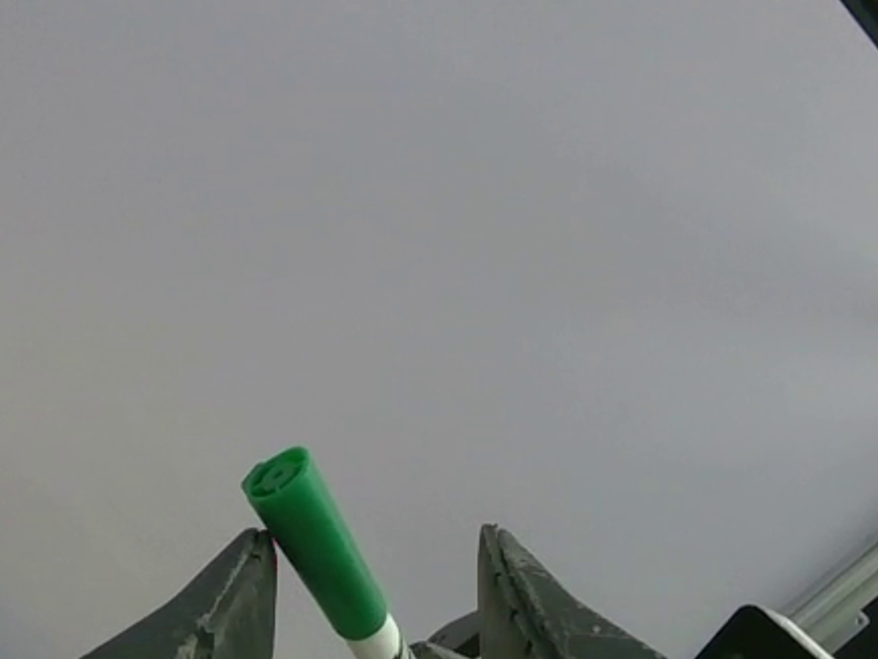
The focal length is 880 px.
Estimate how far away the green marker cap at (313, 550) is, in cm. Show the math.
Real size ≈ 1.1 cm
Edges: (292, 562), (349, 530)
Size in the image = √((349 − 292)² + (562 − 530)²) = 65 px
Distance = focal length × real size / size in the image = 880 × 1.1 / 65 = 14.9 cm
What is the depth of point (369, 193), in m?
0.743
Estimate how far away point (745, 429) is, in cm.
77.9
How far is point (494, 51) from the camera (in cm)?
72.3
